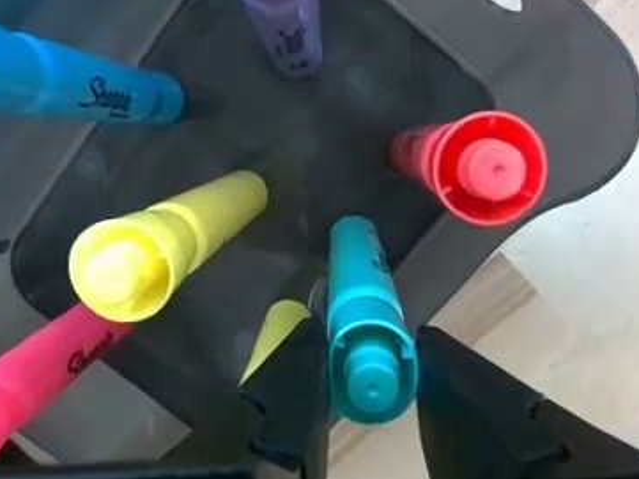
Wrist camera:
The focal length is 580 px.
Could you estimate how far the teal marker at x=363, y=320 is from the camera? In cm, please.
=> 10.1 cm
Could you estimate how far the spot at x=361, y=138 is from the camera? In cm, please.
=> 21.1 cm
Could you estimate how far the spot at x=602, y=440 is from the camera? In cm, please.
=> 6.4 cm
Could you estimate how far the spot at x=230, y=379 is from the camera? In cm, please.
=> 23.1 cm
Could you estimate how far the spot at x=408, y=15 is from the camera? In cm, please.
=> 20.1 cm
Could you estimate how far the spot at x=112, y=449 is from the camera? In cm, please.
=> 24.0 cm
